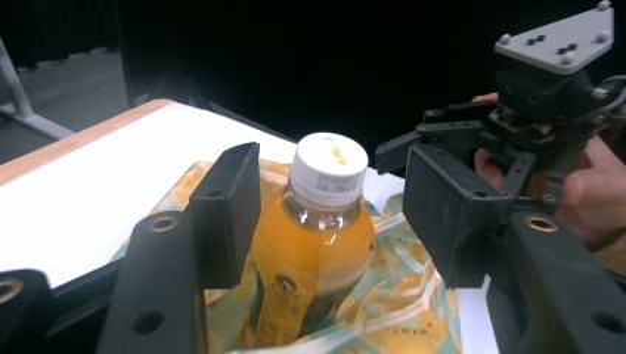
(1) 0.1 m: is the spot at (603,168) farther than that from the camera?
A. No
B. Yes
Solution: B.
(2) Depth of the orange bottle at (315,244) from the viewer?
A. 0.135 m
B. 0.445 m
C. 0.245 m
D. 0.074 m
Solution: A.
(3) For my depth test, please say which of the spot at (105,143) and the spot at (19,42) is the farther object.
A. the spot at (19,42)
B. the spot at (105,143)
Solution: A.
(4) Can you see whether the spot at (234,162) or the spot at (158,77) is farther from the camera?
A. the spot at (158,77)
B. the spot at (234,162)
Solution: A.
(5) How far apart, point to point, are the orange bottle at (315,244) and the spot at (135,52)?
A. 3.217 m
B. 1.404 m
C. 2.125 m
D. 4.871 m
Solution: B.
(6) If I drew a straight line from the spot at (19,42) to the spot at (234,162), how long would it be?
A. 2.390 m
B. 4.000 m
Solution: A.
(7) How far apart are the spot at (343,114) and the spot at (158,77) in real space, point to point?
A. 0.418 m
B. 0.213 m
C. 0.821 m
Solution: C.
